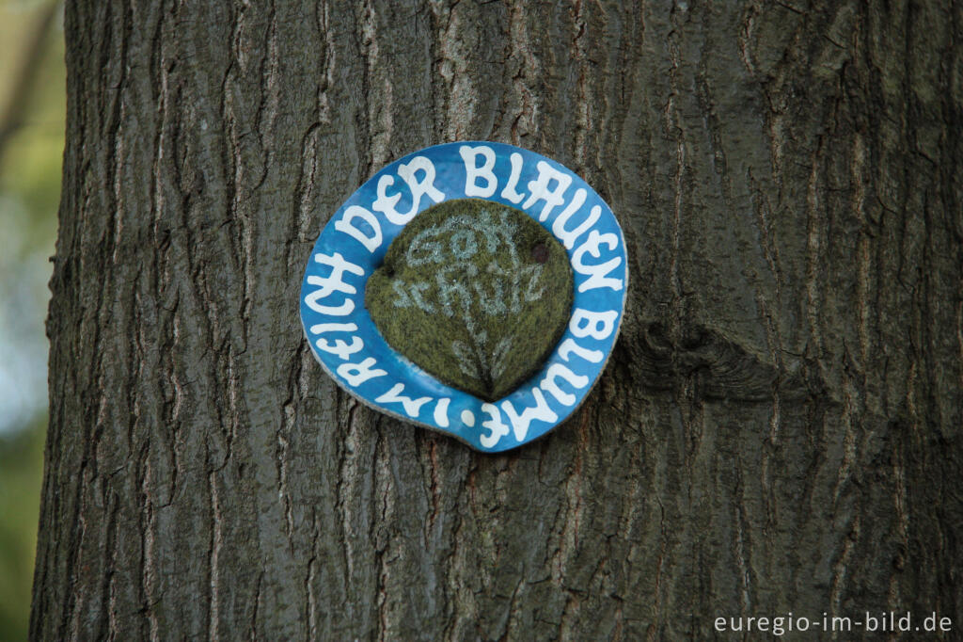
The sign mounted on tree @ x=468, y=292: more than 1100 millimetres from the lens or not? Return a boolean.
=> False
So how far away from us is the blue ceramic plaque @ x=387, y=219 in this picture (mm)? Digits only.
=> 643
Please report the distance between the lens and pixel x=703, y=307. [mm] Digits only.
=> 642
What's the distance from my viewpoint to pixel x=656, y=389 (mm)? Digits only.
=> 630
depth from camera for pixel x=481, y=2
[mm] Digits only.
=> 671
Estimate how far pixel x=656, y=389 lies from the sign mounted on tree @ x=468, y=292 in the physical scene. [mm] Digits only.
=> 104
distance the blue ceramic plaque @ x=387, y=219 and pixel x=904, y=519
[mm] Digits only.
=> 296
